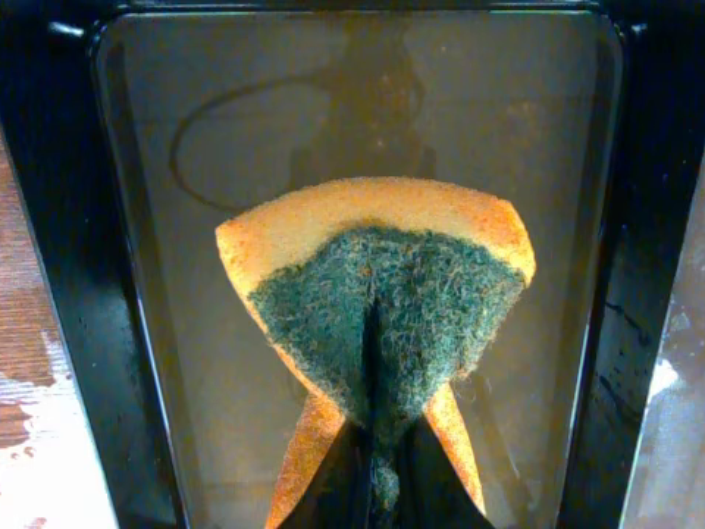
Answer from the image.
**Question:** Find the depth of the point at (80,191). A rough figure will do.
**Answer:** 16 centimetres

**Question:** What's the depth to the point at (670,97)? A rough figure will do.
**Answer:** 14 centimetres

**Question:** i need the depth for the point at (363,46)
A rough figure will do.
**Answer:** 16 centimetres

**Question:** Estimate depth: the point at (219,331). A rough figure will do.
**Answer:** 20 centimetres

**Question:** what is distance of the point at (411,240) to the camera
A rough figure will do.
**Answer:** 8 centimetres

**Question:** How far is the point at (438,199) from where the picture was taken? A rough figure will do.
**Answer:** 9 centimetres

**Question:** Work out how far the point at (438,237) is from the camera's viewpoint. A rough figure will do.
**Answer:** 8 centimetres

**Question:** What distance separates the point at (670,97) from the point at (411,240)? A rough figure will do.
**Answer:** 11 centimetres

